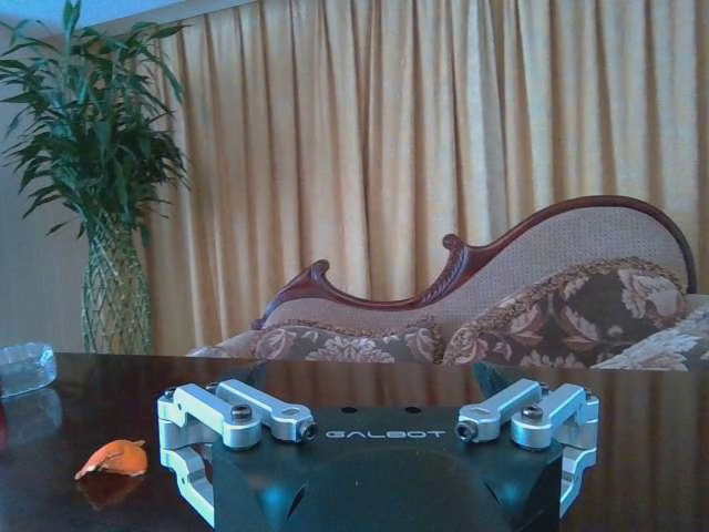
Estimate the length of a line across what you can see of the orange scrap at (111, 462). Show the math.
True size: about 2.4 cm
Edge pixels: (110, 443), (112, 474)
Size in the image = sqrt((112 - 110)^2 + (474 - 443)^2) = 31 px
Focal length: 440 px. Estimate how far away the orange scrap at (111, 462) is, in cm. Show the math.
Distance from the camera = focal length * true size / size in the image = 440 * 2.4 / 31 = 34.1 cm
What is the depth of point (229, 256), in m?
2.60
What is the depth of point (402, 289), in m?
2.32
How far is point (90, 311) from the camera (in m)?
2.00
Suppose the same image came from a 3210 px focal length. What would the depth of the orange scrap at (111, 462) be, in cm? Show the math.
Distance from the camera = focal length * true size / size in the image = 3210 * 2.4 / 31 = 248.5 cm
